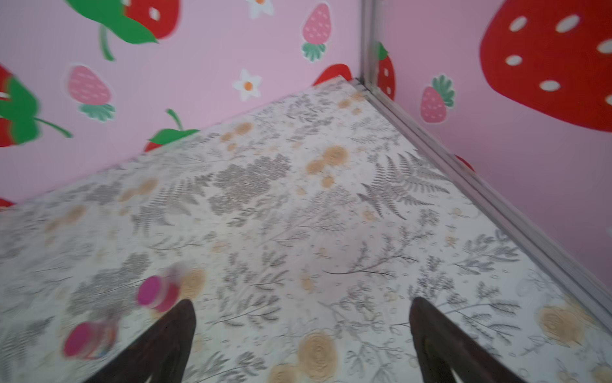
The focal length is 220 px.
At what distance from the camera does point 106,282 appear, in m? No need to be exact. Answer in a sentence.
Point 106,282 sits 0.32 metres from the camera.
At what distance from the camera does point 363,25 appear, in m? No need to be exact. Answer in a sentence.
Point 363,25 sits 0.43 metres from the camera.
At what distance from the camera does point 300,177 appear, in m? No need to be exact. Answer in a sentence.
Point 300,177 sits 0.38 metres from the camera.
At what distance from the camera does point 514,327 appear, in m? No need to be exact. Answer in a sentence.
Point 514,327 sits 0.22 metres from the camera.
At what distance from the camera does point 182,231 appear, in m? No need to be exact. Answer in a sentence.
Point 182,231 sits 0.35 metres from the camera.
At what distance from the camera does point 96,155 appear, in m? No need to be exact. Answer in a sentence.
Point 96,155 sits 0.48 metres from the camera.
